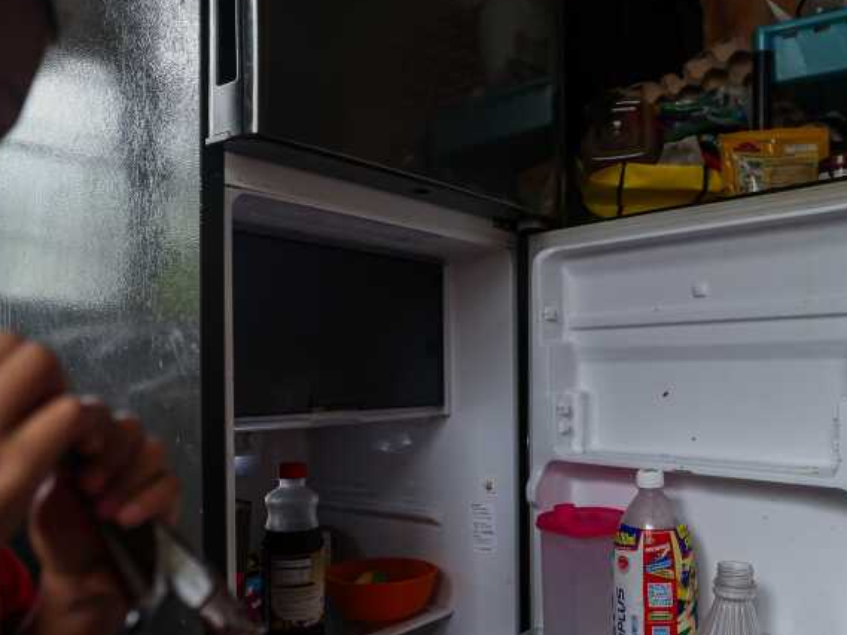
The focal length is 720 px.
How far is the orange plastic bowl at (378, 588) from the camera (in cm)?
117.9
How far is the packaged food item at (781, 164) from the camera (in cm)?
115.2
